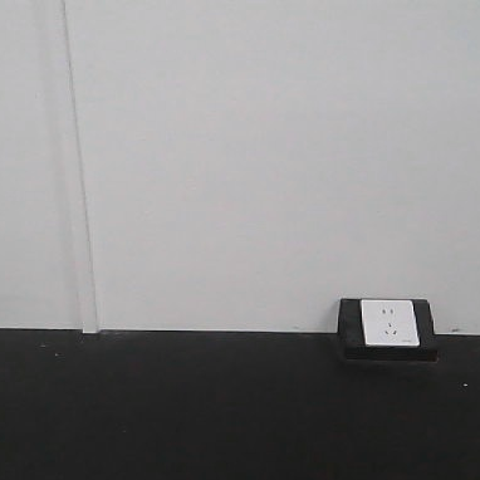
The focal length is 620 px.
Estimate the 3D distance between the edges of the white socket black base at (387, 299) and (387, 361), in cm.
10.4
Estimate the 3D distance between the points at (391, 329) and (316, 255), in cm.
17.1
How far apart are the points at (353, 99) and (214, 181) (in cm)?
24.3
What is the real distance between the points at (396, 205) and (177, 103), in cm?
37.7
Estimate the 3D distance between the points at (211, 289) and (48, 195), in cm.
30.8
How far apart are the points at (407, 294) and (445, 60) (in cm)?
36.9
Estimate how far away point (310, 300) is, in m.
1.058
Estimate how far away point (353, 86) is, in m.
0.910
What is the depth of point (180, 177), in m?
0.980
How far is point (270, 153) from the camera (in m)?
0.956
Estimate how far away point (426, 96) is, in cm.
91.9
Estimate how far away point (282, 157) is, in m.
0.958
